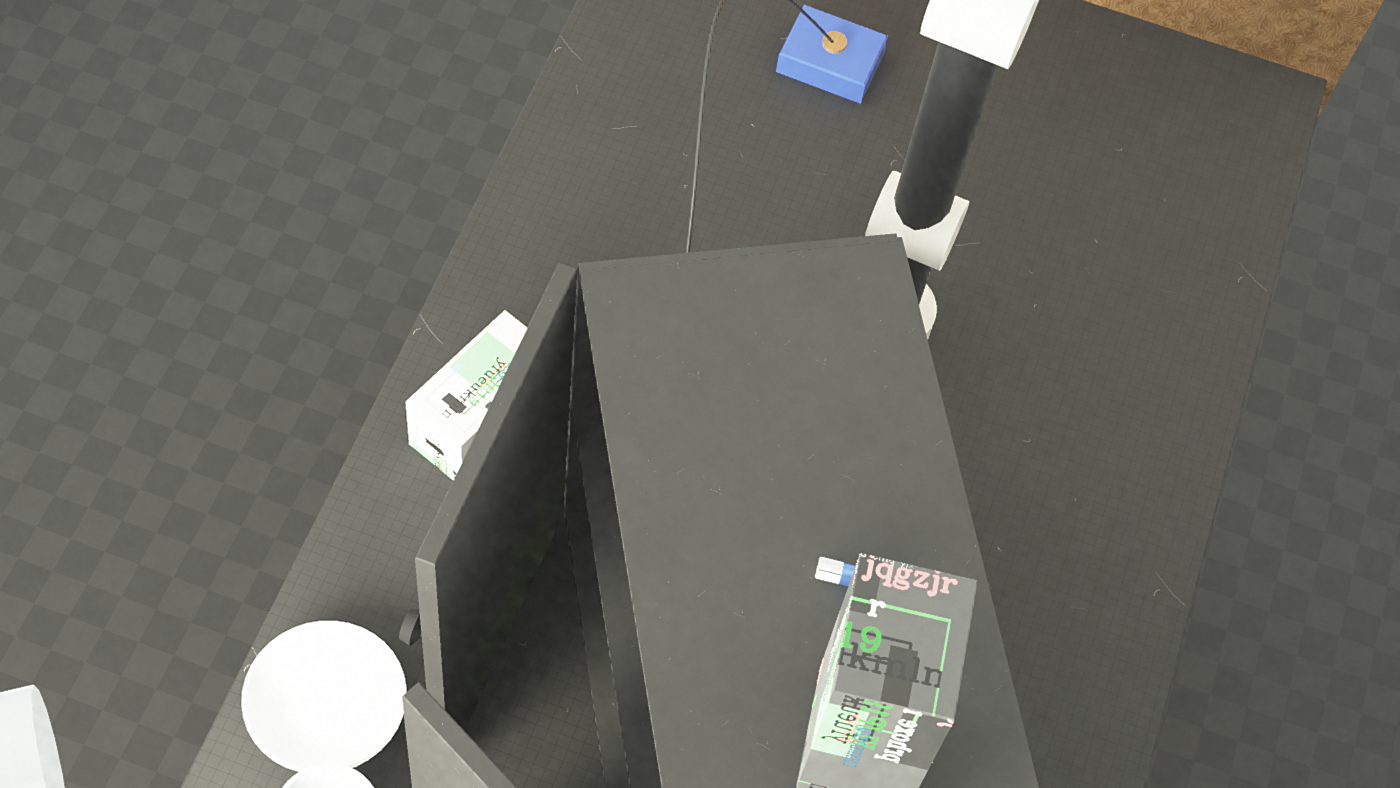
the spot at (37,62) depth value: 306 centimeters.
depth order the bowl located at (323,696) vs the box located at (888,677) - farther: The bowl.
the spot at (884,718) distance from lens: 117 centimeters.
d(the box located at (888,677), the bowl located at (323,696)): 70 centimeters.
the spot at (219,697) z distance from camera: 261 centimeters.
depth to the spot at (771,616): 135 centimeters.
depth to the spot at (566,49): 206 centimeters.
